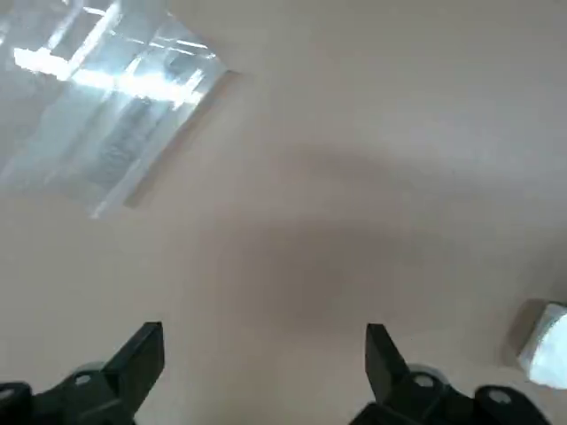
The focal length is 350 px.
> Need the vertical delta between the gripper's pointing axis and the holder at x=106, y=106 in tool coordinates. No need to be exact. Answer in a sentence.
Jog 15 centimeters up.
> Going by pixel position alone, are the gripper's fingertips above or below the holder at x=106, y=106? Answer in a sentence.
In the image, the gripper's fingertips are below the holder at x=106, y=106.
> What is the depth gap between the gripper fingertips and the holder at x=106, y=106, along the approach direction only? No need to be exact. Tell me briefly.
The holder at x=106, y=106: 28 centimeters.
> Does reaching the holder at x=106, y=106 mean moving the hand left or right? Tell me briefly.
My answer: left.
